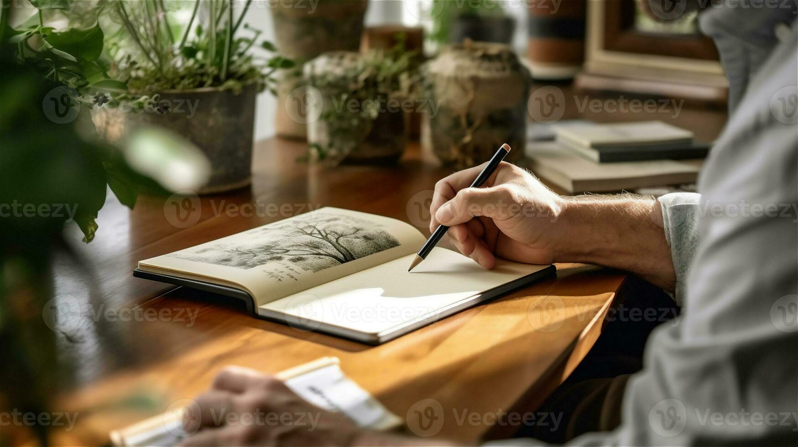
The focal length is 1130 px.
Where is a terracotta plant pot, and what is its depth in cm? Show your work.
Pixel: (198, 127)
Edges: (97, 108), (251, 141)
Apparent size = sqrt((251 - 97)^2 + (141 - 108)^2) = 157 px
Actual size ≈ 16.2 cm
Depth = focal length * actual size / apparent size = 1130 * 16.2 / 157 = 116.6 cm
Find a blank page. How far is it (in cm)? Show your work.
Pixel: (396, 293)
Edges: (259, 312), (546, 267)
Apparent size = sqrt((546 - 259)^2 + (312 - 267)^2) = 291 px
Actual size ≈ 22.6 cm
Depth = focal length * actual size / apparent size = 1130 * 22.6 / 291 = 87.8 cm
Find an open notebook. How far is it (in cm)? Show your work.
Pixel: (341, 274)
Edges: (139, 262), (548, 274)
Apparent size = sqrt((548 - 139)^2 + (274 - 262)^2) = 409 px
Actual size ≈ 32.6 cm
Depth = focal length * actual size / apparent size = 1130 * 32.6 / 409 = 90.1 cm
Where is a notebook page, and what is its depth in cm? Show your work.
Pixel: (292, 253)
Edges: (139, 267), (421, 234)
Apparent size = sqrt((421 - 139)^2 + (267 - 234)^2) = 284 px
Actual size ≈ 23.5 cm
Depth = focal length * actual size / apparent size = 1130 * 23.5 / 284 = 93.5 cm
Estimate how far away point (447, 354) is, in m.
0.799
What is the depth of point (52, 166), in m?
0.490
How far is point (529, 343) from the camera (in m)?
0.817
